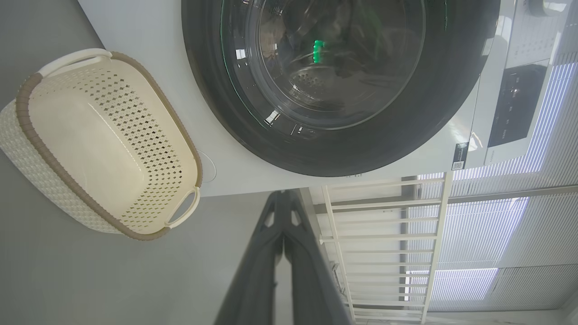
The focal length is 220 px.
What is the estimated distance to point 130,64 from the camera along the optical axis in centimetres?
35.8

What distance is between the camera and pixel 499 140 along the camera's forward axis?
15.41 inches

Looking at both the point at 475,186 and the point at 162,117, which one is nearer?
the point at 162,117

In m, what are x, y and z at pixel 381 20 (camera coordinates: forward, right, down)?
(0.345, 0.147, -0.219)

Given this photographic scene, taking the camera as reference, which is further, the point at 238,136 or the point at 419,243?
the point at 419,243

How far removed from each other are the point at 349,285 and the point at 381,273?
0.33 m

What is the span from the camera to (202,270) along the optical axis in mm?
625

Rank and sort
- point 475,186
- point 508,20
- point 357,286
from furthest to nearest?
point 357,286, point 475,186, point 508,20

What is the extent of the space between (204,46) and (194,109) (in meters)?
0.15

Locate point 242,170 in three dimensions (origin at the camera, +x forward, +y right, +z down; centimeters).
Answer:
(53.6, -11.1, 3.1)

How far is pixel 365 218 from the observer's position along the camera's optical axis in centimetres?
163.1

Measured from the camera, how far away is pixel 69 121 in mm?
374

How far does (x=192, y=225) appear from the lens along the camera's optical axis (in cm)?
61.6

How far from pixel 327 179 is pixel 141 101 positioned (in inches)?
16.34

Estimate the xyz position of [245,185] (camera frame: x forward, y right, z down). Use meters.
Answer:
(0.562, -0.110, 0.072)

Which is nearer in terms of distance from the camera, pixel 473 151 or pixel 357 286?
pixel 473 151

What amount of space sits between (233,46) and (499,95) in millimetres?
449

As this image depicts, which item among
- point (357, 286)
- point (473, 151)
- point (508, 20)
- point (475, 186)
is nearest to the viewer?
point (508, 20)

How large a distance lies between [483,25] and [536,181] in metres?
1.50

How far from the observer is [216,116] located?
41.6cm

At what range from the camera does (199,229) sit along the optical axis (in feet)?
2.10

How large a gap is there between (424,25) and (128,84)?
1.643 ft

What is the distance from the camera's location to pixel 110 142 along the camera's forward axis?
43.9 cm
